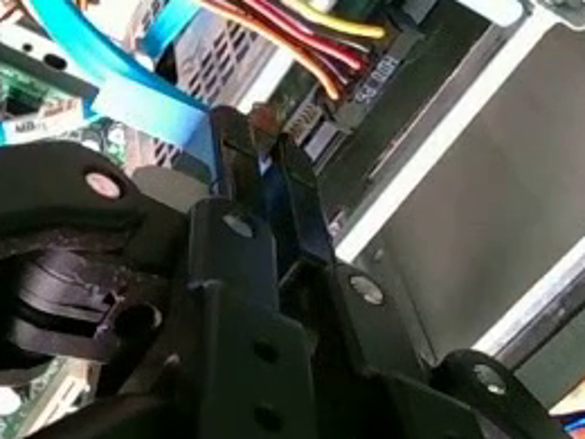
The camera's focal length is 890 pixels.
the point at [498, 370] depth estimate - 12.9 cm
sensor-to-point at [52, 235] distance - 10.1 cm
the point at [104, 275] depth estimate - 10.9 cm
nearer of the point at [257, 329] and the point at [568, 97] - the point at [257, 329]
